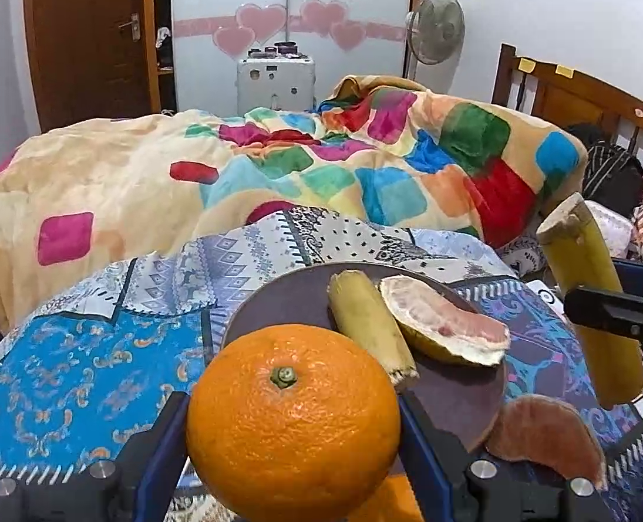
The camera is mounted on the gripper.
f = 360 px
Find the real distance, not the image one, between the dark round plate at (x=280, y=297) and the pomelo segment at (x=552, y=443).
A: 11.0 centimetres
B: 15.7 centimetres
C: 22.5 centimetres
C
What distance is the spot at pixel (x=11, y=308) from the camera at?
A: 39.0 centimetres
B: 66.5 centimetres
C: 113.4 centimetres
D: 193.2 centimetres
A
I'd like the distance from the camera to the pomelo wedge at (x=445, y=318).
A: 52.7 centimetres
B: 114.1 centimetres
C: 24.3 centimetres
C
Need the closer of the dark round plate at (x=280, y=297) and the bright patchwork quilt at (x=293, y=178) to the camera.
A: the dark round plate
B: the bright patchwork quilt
A
